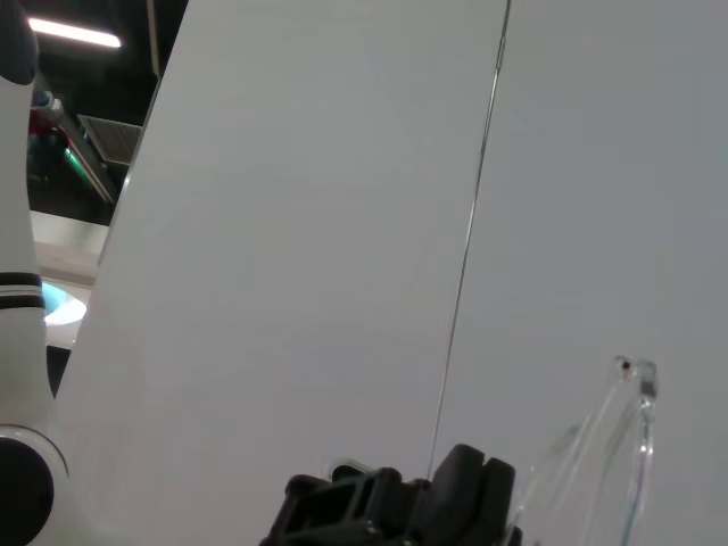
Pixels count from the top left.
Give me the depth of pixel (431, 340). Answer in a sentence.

Pixel (431, 340) sits about 28.8 inches away.

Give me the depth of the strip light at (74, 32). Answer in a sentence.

The strip light at (74, 32) sits about 93.2 inches away.

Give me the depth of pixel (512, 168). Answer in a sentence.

Pixel (512, 168) sits about 29.9 inches away.

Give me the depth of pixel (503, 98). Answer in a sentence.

Pixel (503, 98) sits about 30.6 inches away.

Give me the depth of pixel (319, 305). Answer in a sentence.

Pixel (319, 305) sits about 29.2 inches away.

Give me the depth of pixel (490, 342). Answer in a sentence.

Pixel (490, 342) sits about 28.6 inches away.

